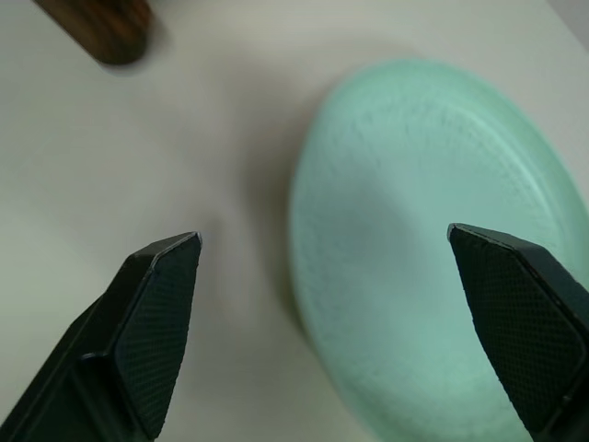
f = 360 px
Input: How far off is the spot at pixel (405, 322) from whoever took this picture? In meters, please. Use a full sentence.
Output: The spot at pixel (405, 322) is at a depth of 0.159 m.
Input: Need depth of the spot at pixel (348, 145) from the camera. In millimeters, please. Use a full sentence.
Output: The range from the camera to the spot at pixel (348, 145) is 170 mm.
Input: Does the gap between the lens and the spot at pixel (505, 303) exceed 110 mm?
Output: Nope.
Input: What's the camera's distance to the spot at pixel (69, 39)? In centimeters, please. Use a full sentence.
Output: In this image, the depth of the spot at pixel (69, 39) is roughly 14.0 cm.
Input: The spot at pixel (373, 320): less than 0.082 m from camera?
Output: Nope.
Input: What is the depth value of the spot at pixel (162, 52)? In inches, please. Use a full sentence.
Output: In this image, the depth of the spot at pixel (162, 52) is roughly 5.9 in.
